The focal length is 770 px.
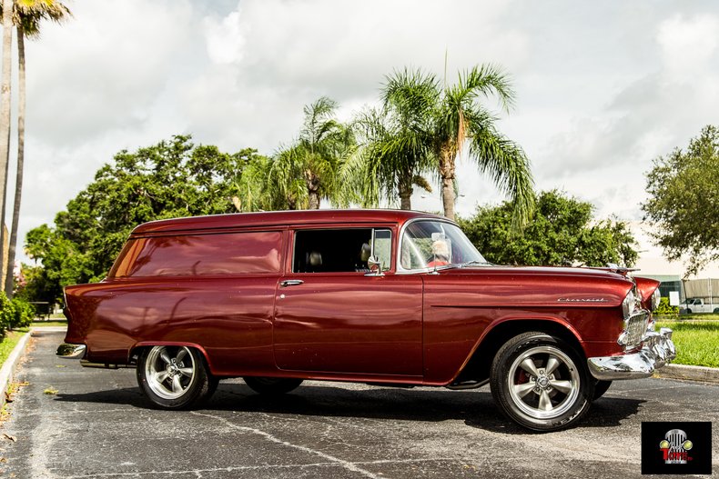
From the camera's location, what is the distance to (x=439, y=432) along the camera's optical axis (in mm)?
6656

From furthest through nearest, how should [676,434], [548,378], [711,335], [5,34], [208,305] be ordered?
[5,34] > [711,335] > [208,305] > [548,378] > [676,434]

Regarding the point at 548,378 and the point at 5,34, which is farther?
the point at 5,34

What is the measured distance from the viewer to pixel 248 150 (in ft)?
160

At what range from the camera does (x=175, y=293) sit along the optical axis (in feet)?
26.3

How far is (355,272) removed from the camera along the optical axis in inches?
288

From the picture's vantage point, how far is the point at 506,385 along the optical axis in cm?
658

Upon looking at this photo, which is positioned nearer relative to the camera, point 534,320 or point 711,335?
point 534,320

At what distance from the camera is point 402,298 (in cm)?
694

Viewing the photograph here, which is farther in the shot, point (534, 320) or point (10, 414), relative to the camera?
point (10, 414)

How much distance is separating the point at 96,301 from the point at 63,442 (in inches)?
90.4

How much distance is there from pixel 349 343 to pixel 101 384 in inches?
198

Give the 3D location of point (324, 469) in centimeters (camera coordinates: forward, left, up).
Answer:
(531, 24, -158)

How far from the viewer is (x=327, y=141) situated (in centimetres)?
2612

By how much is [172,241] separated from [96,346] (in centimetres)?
139

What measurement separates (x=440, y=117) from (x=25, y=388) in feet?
37.6

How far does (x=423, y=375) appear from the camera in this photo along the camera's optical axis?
689 centimetres

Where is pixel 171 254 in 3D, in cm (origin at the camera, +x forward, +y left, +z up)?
(834, 202, -16)

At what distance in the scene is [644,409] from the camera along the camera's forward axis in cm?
768

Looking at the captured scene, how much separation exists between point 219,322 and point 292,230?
117 centimetres

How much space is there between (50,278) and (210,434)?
176 ft

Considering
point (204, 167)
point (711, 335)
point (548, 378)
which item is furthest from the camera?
point (204, 167)

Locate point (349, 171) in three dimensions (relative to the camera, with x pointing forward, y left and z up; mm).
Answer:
(20250, 250, 1785)
